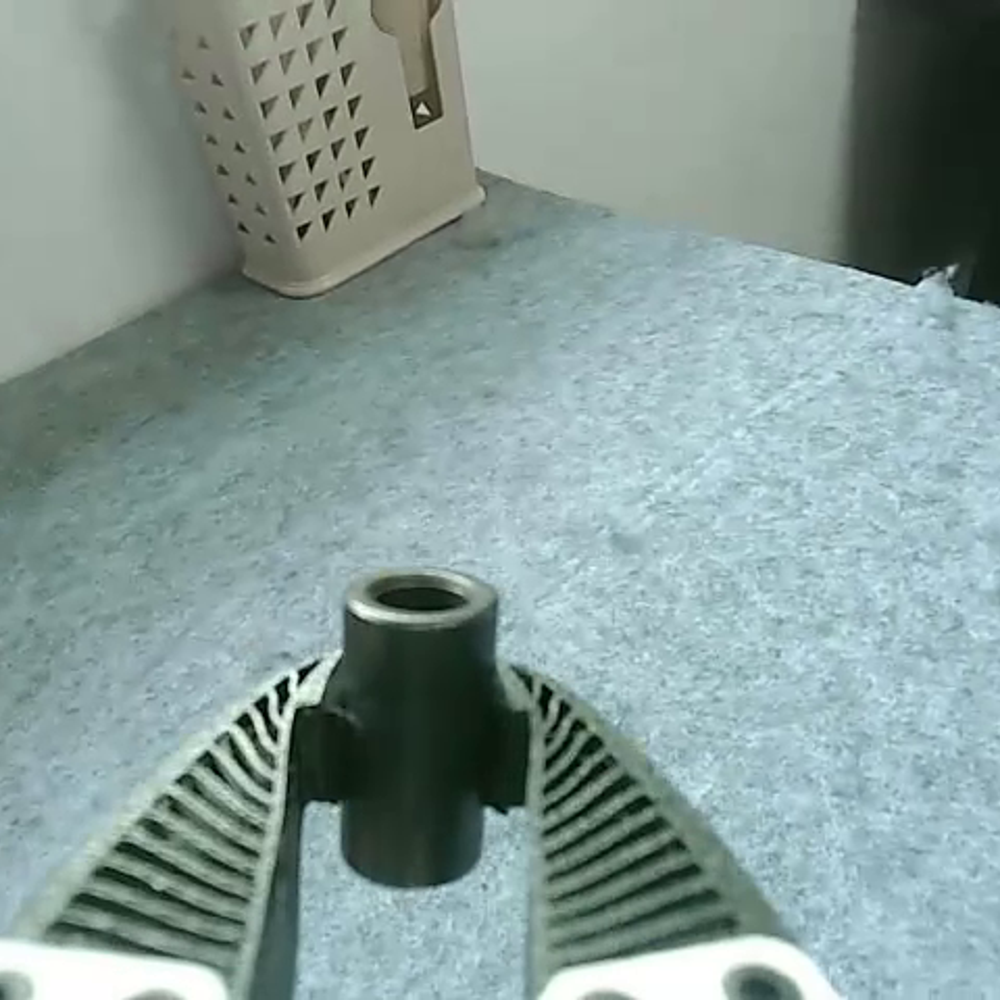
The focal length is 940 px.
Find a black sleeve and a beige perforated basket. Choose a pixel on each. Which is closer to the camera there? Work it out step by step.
Black sleeve: pixel (415, 628), depth ~ 10.3 cm
Beige perforated basket: pixel (330, 126), depth ~ 46.8 cm
Compare the depths: 10.3 < 46.8
Closer: black sleeve
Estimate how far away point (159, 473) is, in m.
0.398
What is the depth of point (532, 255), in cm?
50.9
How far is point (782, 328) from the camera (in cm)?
42.1
